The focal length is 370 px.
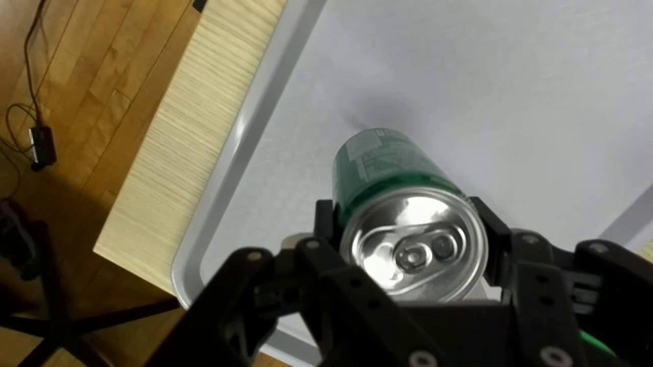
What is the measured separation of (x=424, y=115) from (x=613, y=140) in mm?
132

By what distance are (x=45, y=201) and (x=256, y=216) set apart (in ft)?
4.05

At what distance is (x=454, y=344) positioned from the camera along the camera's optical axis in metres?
0.08

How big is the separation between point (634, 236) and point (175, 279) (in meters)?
0.36

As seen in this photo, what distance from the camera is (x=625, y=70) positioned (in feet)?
0.80

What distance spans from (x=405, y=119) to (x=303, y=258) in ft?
0.59

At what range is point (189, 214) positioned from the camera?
0.32 meters

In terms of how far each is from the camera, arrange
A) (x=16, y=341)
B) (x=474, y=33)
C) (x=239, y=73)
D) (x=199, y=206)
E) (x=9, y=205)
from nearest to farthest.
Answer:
(x=474, y=33), (x=239, y=73), (x=199, y=206), (x=9, y=205), (x=16, y=341)

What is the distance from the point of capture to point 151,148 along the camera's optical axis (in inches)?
11.70

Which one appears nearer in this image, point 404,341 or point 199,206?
point 404,341

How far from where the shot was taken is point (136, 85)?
1021mm

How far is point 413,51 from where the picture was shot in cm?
24.9

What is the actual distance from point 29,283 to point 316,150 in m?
1.54

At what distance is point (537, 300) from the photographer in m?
0.08

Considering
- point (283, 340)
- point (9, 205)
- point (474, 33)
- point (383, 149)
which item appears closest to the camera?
point (383, 149)

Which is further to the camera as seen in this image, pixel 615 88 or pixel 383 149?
pixel 615 88

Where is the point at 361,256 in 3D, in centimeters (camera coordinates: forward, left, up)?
(13.8, -1.2, -2.9)

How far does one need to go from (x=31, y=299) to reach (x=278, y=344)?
147.5 cm

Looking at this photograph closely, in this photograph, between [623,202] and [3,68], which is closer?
[623,202]

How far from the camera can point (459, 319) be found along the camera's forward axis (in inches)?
3.49

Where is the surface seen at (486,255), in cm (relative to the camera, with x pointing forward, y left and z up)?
(13.5, -5.7, -2.8)

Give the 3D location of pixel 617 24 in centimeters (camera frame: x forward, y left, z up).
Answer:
(23.2, -17.9, 9.6)

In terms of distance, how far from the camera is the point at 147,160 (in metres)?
0.30
